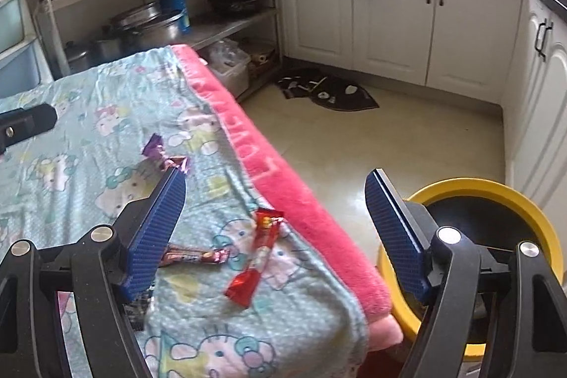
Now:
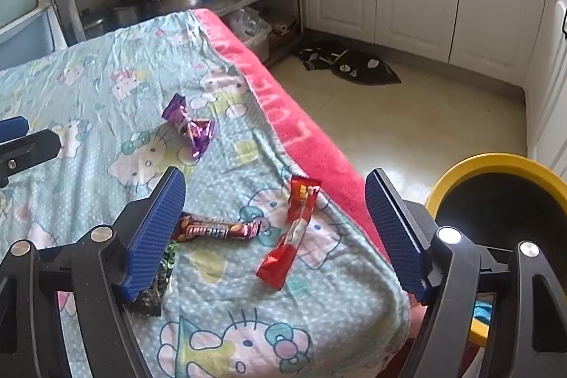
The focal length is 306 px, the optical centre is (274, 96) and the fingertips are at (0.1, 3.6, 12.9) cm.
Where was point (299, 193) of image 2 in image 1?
[263, 223]
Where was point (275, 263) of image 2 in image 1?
[241, 285]
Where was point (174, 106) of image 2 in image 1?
[153, 144]
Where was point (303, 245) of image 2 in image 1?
[268, 269]
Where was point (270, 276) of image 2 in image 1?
[237, 296]
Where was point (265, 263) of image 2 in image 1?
[232, 285]
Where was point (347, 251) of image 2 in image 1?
[307, 274]
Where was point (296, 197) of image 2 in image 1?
[261, 227]
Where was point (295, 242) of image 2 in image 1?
[259, 266]
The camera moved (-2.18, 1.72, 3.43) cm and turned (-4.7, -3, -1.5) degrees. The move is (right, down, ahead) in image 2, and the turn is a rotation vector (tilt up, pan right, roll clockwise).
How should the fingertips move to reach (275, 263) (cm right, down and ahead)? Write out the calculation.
In image 1: (241, 285)
Lens distortion: too large to triangulate
Depth by eye ≈ 21.2 cm
Right of the camera ≈ 0.0 cm
Down from the camera ≈ 13.0 cm
Offset = (right, down, depth) - fingertips = (0.0, 13.0, 21.2) - (0.1, 3.6, 12.9) = (-0.1, 9.4, 8.3) cm
Between the fingers? no
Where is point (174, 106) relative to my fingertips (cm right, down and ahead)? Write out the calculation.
In image 1: (153, 144)
Lens distortion: too large to triangulate
Depth by eye ≈ 36.5 cm
Right of the camera ≈ -12.4 cm
Down from the camera ≈ 1.3 cm
Offset = (right, down, depth) - fingertips = (-12.4, 1.3, 36.5) - (0.1, 3.6, 12.9) = (-12.5, -2.3, 23.6) cm
Between the fingers? no
